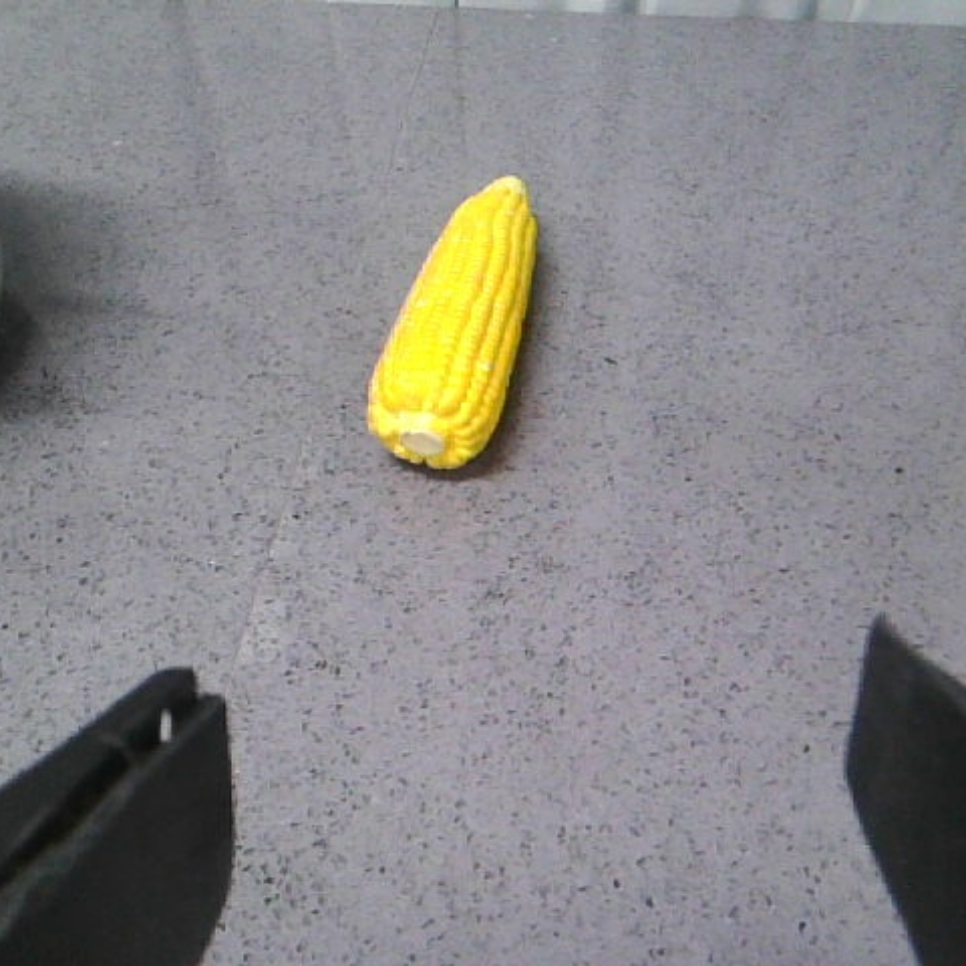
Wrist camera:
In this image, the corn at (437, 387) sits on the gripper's left.
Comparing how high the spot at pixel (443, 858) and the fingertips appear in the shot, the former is lower.
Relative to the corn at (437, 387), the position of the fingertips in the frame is lower.
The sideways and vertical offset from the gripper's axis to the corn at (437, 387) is 33 mm left and 31 mm down.
